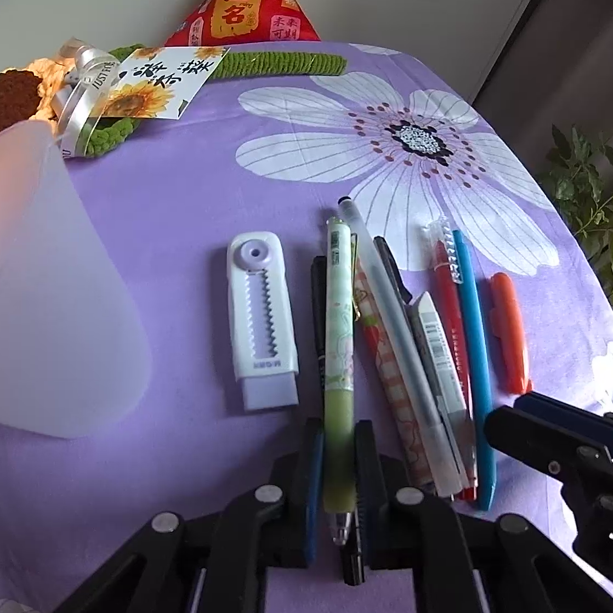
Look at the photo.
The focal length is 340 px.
Measured along the camera's axes, the move that sends the green pen at column 339, row 338 to where the purple flowered cloth at column 189, row 218 is comes to 7.7 cm to the left, 6.2 cm up and 2.6 cm forward.
Along the image's vertical axis, the purple flowered cloth at column 189, row 218 is displaced from the white correction tape at column 263, row 322 in this direction: up.
In the frame, the black pen at column 319, row 294 relative to the purple flowered cloth at column 189, row 218 is on the right.
The translation of the white correction tape at column 263, row 322 that puts it where the black pen at column 319, row 294 is, in camera coordinates, is 2.0 cm to the right, 1.3 cm up and 1.5 cm forward.
